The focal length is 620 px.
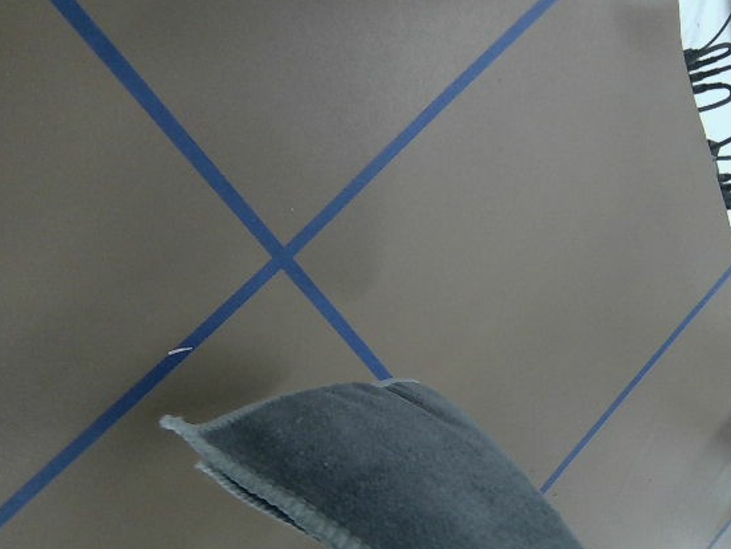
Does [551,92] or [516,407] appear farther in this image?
[516,407]

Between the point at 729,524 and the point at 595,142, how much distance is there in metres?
0.681

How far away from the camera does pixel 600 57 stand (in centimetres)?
51.3

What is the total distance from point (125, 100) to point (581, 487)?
1.935ft

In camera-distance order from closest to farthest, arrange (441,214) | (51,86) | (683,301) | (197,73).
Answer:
(51,86) → (197,73) → (441,214) → (683,301)

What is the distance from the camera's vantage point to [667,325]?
2.188 feet

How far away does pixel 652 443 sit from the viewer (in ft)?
2.348

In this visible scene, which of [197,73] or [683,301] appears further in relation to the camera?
[683,301]

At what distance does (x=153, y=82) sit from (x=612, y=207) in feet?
1.365

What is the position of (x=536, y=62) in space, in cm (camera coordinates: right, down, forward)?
(13.4, -16.6, 48.1)

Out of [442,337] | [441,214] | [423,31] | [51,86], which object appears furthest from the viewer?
[442,337]

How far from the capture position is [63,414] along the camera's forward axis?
1.220 feet

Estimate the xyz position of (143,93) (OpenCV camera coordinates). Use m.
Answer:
(-0.124, -0.101, 0.348)

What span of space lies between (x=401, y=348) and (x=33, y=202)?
27.5cm

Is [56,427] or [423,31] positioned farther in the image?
[423,31]

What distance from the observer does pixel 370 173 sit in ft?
1.421

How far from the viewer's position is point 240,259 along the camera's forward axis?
1.319ft

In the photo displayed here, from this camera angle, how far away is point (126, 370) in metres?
0.384

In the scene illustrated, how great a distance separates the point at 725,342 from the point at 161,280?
2.202 ft

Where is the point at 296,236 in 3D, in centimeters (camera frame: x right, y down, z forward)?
(-4.6, -2.5, 41.7)

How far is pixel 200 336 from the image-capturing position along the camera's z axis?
0.402 metres

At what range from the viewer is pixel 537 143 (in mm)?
504

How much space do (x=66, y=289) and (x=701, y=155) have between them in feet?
1.930
